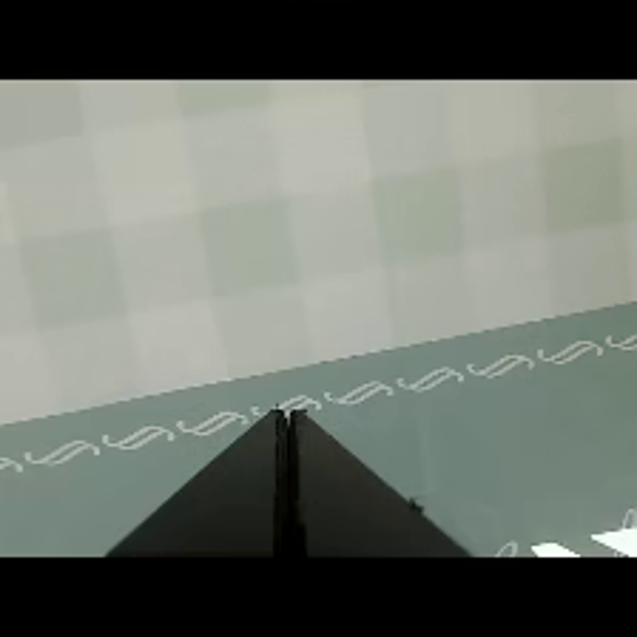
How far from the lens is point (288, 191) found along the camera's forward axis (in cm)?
30.8

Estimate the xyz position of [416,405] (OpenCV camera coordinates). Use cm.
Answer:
(5.8, 3.7, 33.1)

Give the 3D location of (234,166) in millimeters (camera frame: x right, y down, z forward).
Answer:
(-28, -73, 304)

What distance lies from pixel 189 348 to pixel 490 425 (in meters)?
0.152

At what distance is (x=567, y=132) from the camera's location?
316 mm

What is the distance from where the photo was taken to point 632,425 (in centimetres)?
34.5

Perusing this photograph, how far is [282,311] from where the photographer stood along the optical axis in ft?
1.040

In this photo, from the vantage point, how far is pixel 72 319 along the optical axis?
30.8cm

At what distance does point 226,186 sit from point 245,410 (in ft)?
0.342

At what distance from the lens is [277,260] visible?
0.313m

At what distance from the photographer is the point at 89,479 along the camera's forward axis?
32.1 centimetres

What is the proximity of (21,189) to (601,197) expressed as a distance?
0.265m

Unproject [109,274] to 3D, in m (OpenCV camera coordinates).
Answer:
(-0.084, -0.025, 0.306)

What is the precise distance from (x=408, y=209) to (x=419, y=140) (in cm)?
3.1

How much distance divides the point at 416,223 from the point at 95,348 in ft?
0.519

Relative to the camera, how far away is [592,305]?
332mm

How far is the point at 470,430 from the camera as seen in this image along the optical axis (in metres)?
0.336

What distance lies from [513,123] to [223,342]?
0.548 ft
